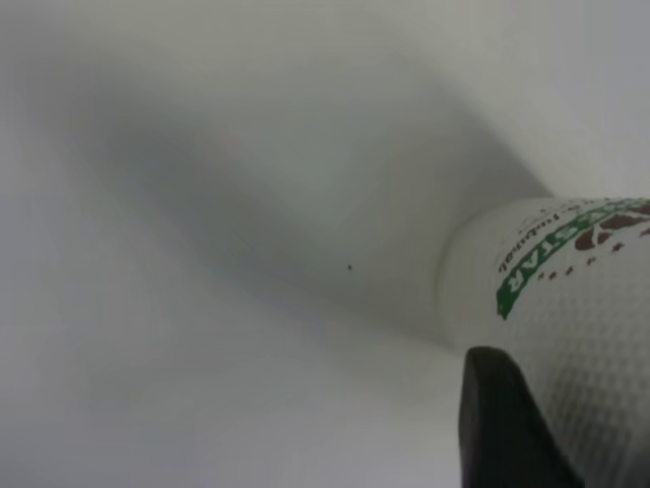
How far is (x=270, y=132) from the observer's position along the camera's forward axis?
0.688 ft

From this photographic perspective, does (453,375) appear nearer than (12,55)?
No

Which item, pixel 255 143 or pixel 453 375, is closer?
pixel 255 143

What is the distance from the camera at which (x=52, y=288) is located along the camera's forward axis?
20.7 centimetres

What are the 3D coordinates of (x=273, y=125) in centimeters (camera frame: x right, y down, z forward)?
(-2.0, -4.2, 21.0)

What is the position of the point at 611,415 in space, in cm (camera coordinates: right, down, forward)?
(4.6, 2.7, 10.2)

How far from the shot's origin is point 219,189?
21.1cm

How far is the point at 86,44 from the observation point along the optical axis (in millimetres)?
195

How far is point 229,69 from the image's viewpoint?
0.204 metres

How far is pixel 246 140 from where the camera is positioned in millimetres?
209

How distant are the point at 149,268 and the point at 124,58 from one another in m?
0.068

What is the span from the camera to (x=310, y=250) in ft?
0.727

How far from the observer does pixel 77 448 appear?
22.0 cm

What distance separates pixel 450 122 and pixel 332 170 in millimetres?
45

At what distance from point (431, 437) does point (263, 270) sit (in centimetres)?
9.5

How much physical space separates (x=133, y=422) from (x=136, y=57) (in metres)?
0.125

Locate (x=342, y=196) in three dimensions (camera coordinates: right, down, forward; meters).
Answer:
(0.004, -0.019, 0.219)

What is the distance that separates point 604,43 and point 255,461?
0.199m

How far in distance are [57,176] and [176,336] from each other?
2.58 inches

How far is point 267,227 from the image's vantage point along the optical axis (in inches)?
8.54
